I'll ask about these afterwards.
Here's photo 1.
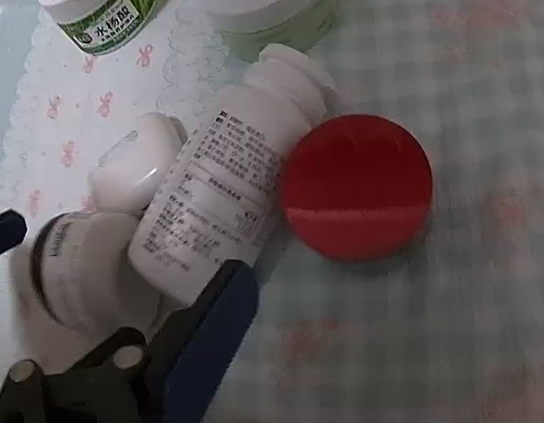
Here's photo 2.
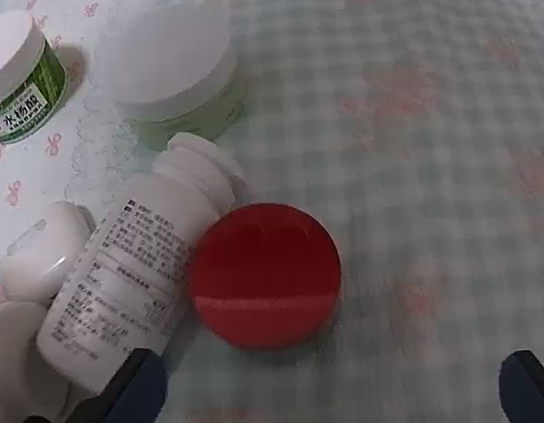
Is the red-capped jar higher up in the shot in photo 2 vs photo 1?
no
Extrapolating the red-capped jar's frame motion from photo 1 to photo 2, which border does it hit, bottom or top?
bottom
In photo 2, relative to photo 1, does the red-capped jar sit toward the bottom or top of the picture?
bottom
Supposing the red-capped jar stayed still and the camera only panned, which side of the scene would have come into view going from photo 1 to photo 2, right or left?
right
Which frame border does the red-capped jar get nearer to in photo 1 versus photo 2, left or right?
right
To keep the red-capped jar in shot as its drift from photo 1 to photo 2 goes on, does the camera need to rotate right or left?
left
